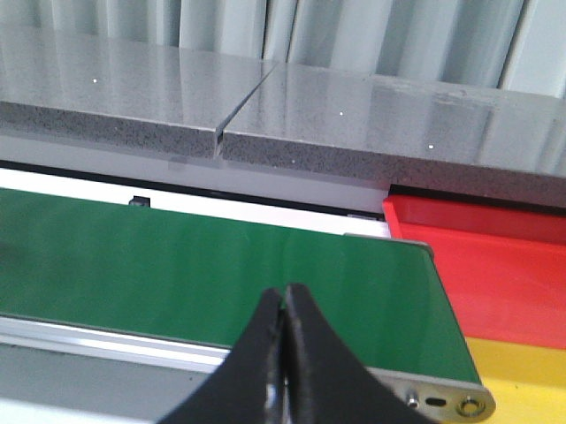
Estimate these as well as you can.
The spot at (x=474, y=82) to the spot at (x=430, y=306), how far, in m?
Just about 0.974 m.
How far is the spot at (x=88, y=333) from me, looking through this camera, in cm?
It's roughly 25.6 cm from the lens.
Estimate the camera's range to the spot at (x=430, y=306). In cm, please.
30.8 cm or so.
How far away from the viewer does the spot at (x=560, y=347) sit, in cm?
Depth: 33.5 cm.
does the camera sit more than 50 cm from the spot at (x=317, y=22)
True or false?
True
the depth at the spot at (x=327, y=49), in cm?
Its depth is about 116.6 cm.
